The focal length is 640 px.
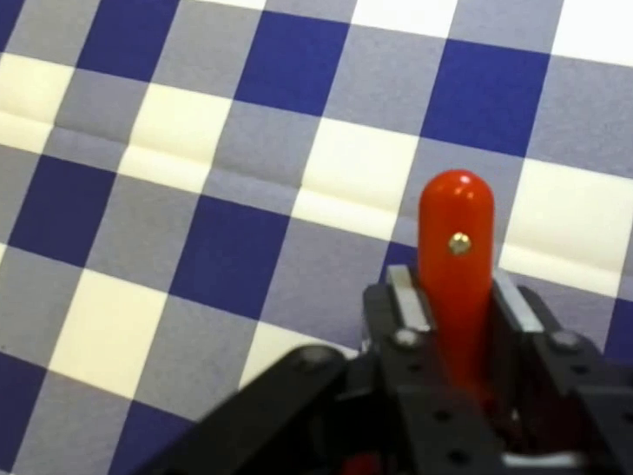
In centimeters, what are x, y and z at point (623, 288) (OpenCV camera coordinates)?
(10.7, 1.8, 22.0)

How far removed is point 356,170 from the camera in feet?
0.83

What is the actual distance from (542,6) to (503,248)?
0.326 ft

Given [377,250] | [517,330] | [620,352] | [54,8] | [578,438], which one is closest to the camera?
[578,438]

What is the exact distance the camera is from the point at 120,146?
28.3 cm

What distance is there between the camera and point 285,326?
0.807 ft

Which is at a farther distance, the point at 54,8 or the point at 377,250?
the point at 54,8

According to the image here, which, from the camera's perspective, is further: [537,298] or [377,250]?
[377,250]

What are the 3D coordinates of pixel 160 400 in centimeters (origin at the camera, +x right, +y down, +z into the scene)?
(-6.1, 6.4, 25.1)

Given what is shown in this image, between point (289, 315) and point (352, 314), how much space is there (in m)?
0.03

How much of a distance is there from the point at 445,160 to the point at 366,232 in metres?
0.04

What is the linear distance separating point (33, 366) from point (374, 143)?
0.17 meters

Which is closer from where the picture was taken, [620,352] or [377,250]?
[620,352]

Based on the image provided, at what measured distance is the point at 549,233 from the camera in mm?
230

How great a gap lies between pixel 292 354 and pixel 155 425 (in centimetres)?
15.0

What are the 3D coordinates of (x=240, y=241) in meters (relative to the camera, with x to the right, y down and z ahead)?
(-0.031, 0.002, 0.259)

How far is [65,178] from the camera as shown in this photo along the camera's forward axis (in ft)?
0.94

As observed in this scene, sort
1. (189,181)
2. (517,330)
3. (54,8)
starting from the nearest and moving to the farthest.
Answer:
(517,330) → (189,181) → (54,8)

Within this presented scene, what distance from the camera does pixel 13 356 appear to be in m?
0.27

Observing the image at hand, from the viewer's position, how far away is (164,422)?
0.817ft

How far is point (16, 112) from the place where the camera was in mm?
300

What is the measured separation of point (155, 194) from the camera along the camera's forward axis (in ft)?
0.90

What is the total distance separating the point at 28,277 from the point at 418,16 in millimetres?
200
